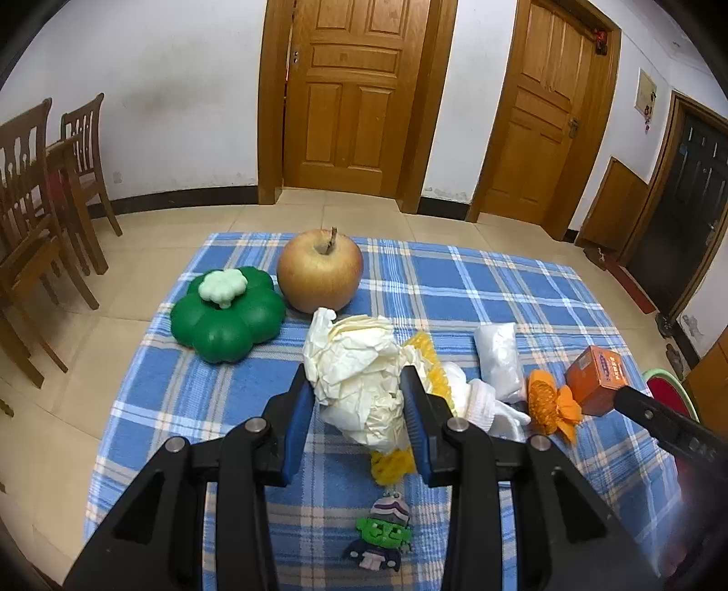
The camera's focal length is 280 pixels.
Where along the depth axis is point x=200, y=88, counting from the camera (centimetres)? 100.9 cm from the camera.
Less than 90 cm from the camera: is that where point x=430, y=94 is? no
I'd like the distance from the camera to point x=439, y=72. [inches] I'd say 42.5 in.
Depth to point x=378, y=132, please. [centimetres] Depth: 152.7 cm.
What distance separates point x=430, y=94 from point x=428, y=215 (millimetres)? Looks like 788 mm.
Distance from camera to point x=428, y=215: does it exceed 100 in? no
